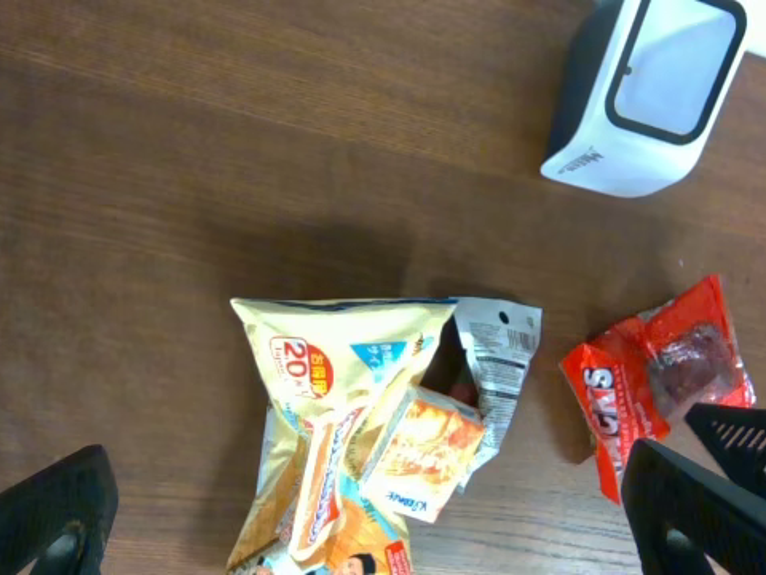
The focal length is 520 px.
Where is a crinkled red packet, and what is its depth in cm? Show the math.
Pixel: (661, 364)
Opposite edges: (591, 426), (737, 352)
Size in pixels = sqrt((737 - 591)^2 + (426 - 352)^2) = 164 px
Physical size: about 10.2 cm
Distance from the camera = focal length * physical size / size in pixels = 520 * 10.2 / 164 = 32.3 cm
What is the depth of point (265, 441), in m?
0.329
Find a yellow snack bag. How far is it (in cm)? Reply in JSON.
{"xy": [345, 350], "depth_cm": 28.6}
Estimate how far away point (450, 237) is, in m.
0.368
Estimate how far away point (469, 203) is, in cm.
37.0
